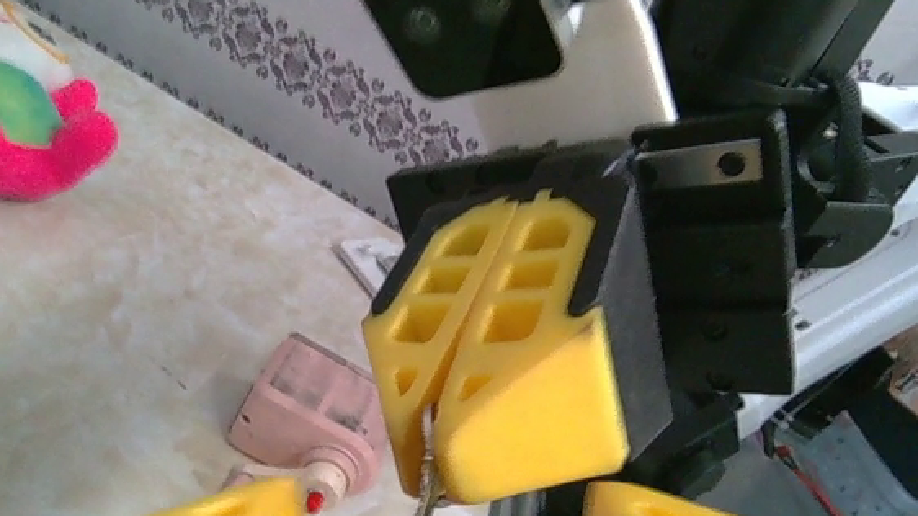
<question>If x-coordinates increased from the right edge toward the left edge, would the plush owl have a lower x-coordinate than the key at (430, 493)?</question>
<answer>no</answer>
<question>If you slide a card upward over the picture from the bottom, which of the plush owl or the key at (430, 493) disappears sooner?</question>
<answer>the key</answer>
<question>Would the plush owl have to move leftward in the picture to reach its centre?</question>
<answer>no</answer>
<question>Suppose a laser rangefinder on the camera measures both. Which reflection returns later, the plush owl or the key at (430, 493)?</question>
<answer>the plush owl</answer>
